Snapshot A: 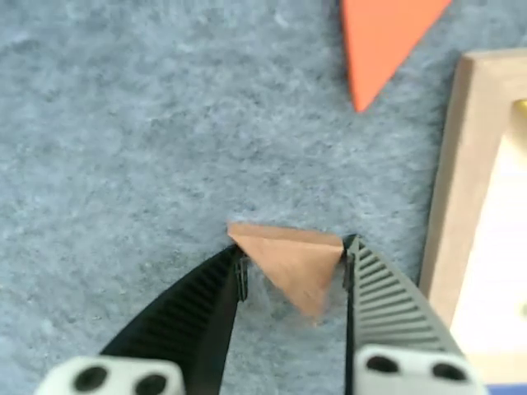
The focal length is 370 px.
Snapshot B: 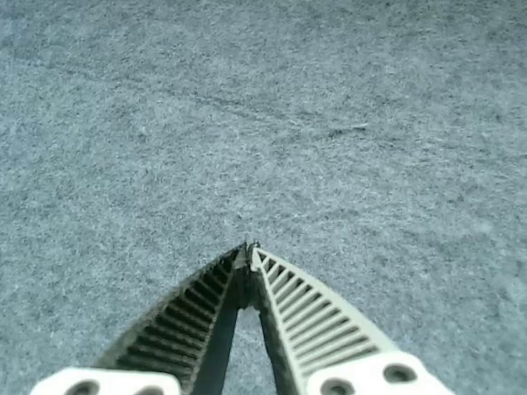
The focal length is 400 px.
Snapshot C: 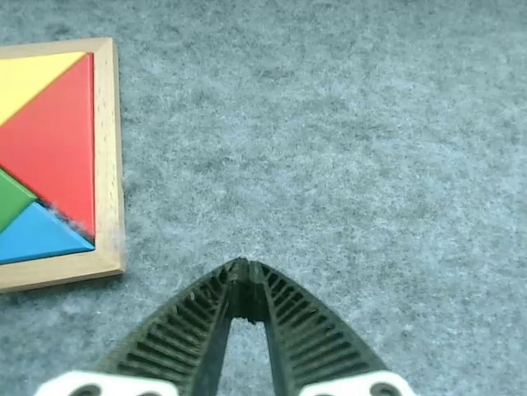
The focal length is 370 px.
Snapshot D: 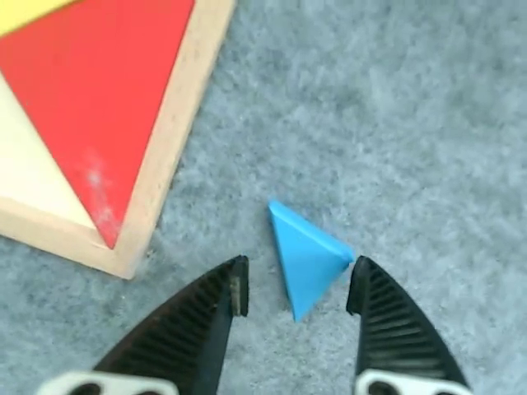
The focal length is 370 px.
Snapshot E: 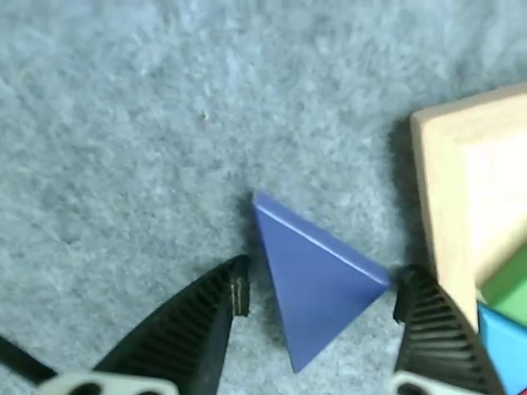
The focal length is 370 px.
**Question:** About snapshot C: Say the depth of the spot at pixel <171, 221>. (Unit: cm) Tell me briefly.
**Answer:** Close to 16.4 cm.

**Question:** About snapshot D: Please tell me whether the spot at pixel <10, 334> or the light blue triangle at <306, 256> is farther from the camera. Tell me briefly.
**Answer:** I think the spot at pixel <10, 334>.

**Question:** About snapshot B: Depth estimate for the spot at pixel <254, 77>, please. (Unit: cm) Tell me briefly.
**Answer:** The camera is 24.4 cm from the spot at pixel <254, 77>.

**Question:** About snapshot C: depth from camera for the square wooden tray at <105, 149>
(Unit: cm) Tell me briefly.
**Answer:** That's 16.7 cm.

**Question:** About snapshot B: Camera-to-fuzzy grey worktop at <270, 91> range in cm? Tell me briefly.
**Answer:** Estimated at 23.7 cm.

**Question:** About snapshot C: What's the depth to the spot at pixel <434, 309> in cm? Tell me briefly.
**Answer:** Estimated at 15.7 cm.

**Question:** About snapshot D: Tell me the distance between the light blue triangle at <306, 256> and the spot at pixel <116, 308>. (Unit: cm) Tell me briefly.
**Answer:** Close to 7.7 cm.

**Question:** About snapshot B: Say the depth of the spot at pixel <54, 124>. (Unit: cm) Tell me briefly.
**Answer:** Approximately 25.0 cm.

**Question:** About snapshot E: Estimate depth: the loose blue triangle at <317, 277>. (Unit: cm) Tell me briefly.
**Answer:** 10.6 cm or so.

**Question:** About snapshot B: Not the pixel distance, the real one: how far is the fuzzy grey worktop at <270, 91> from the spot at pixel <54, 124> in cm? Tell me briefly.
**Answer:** The distance is about 13.6 cm.

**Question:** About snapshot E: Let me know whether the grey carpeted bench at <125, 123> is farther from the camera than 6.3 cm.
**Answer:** yes

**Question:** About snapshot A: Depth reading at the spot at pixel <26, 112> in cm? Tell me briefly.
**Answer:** The depth is 9.9 cm.

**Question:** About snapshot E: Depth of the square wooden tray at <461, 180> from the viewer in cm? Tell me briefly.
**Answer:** Maybe 9.3 cm.

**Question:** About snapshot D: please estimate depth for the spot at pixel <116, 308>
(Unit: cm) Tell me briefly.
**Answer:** The camera is 14.3 cm from the spot at pixel <116, 308>.

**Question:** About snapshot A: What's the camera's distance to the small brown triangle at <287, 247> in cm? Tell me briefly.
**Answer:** It's roughly 11.2 cm from the lens.

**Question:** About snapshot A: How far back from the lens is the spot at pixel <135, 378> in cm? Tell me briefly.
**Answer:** Roughly 7.1 cm.

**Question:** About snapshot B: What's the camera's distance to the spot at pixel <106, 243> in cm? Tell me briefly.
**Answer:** The depth is 21.1 cm.

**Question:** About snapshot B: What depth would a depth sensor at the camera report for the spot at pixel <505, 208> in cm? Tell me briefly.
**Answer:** Roughly 18.9 cm from the viewpoint.

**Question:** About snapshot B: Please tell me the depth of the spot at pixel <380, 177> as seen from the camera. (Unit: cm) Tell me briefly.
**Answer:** Looks like 20.4 cm.

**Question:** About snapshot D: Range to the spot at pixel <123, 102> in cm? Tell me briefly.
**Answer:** The depth is 10.9 cm.

